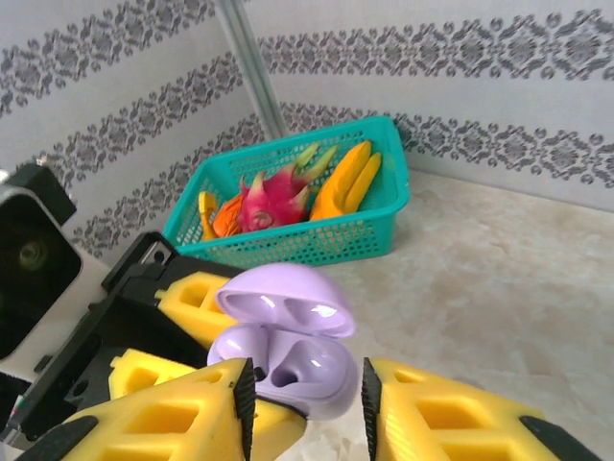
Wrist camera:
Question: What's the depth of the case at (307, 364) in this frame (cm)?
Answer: 11.7 centimetres

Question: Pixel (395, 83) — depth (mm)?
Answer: 585 millimetres

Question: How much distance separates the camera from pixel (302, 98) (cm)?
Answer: 76.4 centimetres

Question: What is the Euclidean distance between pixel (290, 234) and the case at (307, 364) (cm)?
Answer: 37.3 centimetres

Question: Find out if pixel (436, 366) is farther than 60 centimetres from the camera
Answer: no

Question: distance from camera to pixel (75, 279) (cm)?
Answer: 14.7 centimetres

